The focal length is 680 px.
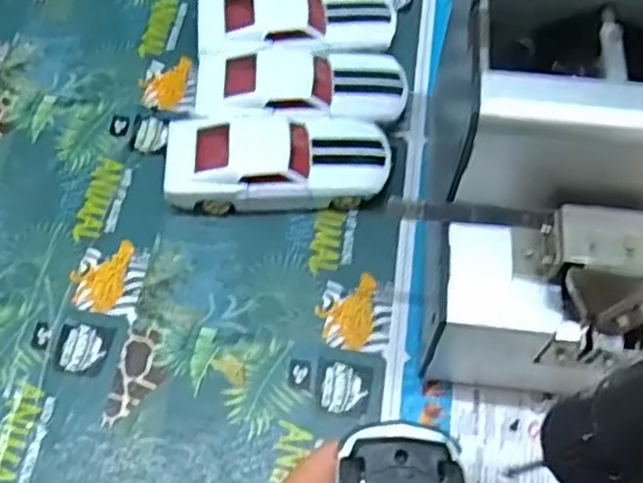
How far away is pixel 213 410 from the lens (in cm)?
34.8

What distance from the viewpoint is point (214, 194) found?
1.271 feet

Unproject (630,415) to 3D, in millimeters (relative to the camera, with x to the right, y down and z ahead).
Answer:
(87, 49, 195)

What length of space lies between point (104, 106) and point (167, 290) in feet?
0.465

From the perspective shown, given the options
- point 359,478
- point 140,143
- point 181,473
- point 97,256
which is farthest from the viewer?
point 140,143

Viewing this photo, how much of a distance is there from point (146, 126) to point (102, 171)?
4.2cm

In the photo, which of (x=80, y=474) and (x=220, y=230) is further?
(x=220, y=230)

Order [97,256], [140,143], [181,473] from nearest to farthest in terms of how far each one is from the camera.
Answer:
[181,473], [97,256], [140,143]

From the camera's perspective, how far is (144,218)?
405mm

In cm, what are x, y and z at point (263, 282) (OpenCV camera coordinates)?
(-3.3, 2.3, 38.4)

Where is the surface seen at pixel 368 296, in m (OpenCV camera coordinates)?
(0.026, 0.031, 0.382)

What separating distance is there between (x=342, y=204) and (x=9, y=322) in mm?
199

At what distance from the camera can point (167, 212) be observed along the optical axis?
15.91 inches

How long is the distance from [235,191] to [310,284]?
67 mm

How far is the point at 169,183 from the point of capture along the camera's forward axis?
38.6 centimetres

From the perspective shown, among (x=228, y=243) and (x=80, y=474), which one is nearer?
(x=80, y=474)

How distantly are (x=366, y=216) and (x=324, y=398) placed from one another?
0.371 feet

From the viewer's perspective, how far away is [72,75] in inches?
17.94

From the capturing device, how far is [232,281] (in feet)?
1.261

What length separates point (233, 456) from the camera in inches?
13.25

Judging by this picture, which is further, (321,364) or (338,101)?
(338,101)

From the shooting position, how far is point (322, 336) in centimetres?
37.0

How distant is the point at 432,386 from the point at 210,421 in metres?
0.116
